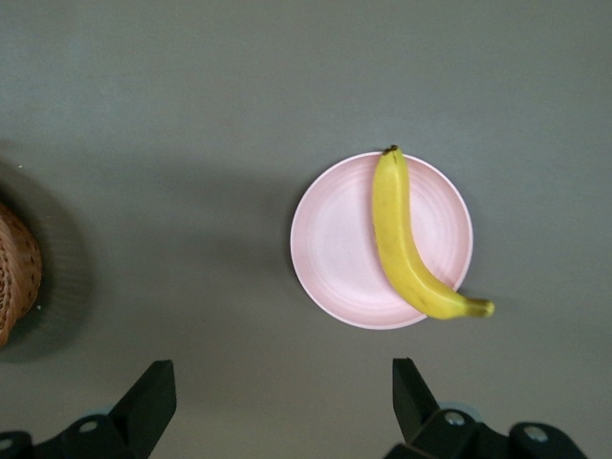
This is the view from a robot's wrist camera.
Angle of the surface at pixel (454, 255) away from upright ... 70 deg
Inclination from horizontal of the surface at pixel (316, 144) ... 0 deg
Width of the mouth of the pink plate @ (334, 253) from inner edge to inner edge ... 185 mm
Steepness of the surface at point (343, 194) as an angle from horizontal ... 10 deg
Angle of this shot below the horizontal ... 81 deg
